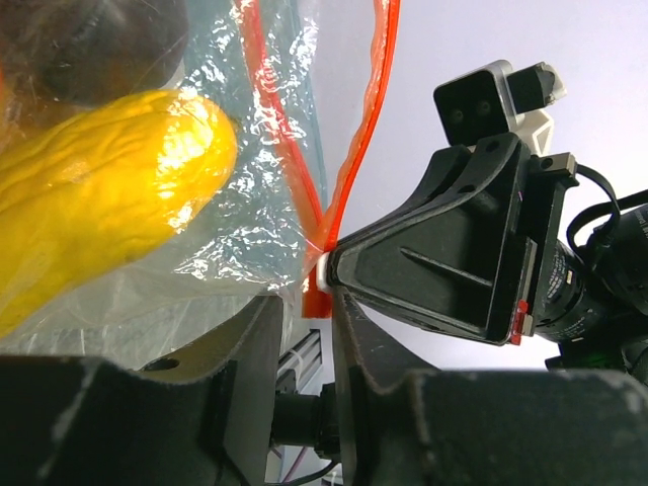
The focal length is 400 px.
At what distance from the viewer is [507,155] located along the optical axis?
186 mm

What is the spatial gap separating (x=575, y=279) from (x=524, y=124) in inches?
3.66

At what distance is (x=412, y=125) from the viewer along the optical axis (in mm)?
738

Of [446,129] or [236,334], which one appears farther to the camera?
[446,129]

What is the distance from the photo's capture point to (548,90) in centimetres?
22.1

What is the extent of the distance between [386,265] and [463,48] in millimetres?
701

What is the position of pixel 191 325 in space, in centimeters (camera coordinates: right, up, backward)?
(-12.1, -7.4, -36.5)

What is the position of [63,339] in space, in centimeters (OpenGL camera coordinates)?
(-15.4, -5.6, -23.2)

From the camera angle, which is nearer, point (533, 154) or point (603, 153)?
point (533, 154)

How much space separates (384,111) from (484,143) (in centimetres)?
58.5

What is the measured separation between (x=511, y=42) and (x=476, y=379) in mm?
821

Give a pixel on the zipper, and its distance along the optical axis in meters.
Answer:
(317, 300), 0.151 meters

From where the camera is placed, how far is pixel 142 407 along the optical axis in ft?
0.15

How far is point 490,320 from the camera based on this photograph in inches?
6.84

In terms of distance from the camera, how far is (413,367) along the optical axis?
0.07 meters

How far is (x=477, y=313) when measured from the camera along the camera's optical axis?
0.18 m

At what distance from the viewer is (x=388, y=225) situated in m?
0.16

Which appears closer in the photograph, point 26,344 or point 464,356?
point 26,344
